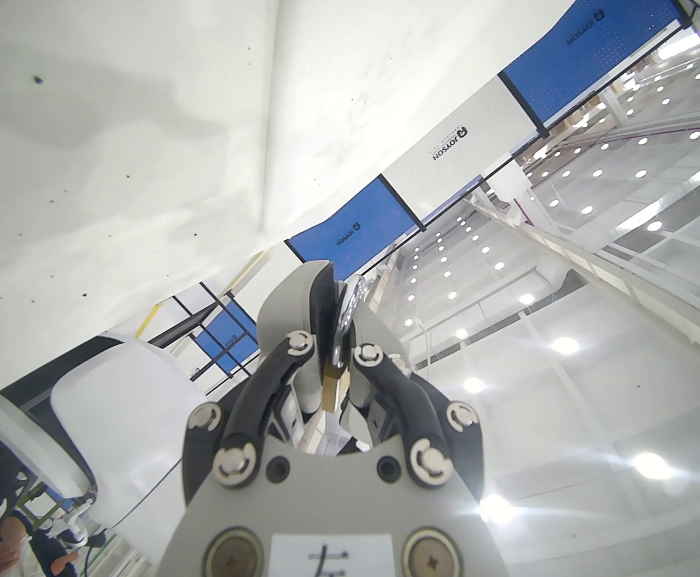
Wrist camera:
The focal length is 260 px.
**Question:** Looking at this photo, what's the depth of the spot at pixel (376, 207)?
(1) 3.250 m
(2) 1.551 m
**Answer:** (1)

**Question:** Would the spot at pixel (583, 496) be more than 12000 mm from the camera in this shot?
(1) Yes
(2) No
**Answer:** (2)

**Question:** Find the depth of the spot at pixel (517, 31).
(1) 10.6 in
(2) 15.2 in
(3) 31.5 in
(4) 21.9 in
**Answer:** (1)

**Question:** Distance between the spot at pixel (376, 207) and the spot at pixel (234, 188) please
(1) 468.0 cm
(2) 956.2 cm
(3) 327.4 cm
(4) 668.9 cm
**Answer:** (3)

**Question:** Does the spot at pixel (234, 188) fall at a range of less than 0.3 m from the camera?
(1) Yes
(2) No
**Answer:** (1)

